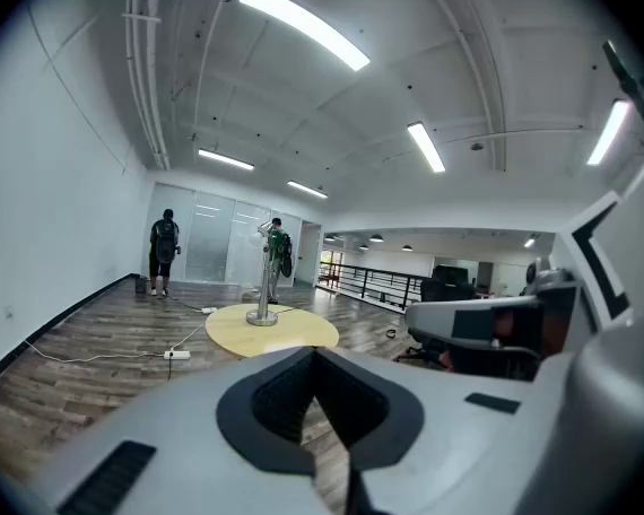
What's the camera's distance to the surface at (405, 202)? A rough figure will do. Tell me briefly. Looking through the camera, the surface at (405, 202) is about 4.3 m away.
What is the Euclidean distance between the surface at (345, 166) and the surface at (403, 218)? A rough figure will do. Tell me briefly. The straight-line distance between the surface at (345, 166) and the surface at (403, 218) is 2.3 m.
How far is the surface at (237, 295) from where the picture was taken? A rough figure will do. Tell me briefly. From the lens, the surface at (237, 295) is about 3.6 m away.
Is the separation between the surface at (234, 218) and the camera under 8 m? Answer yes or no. Yes.
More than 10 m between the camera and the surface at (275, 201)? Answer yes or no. No.
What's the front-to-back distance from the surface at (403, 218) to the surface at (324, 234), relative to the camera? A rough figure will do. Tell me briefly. The surface at (324, 234) is farther from the camera than the surface at (403, 218) by 2.3 m.
